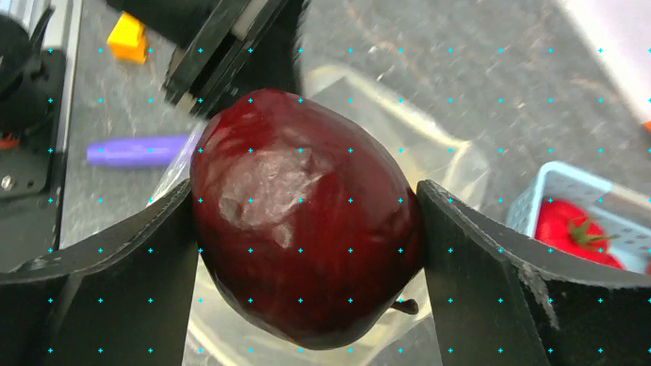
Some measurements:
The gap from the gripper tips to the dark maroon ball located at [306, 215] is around 4.2 centimeters.
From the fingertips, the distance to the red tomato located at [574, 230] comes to 33.5 centimeters.
